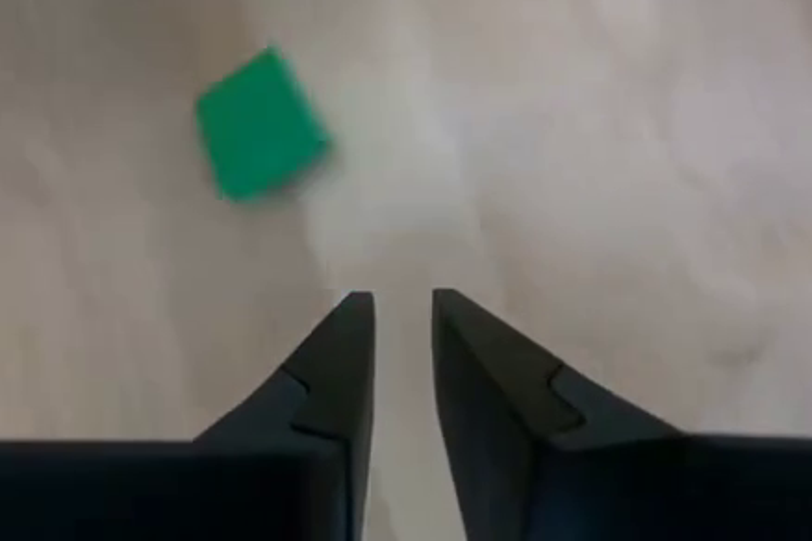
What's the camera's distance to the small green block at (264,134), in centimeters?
15.9 centimeters
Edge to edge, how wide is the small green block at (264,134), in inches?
1.2 inches
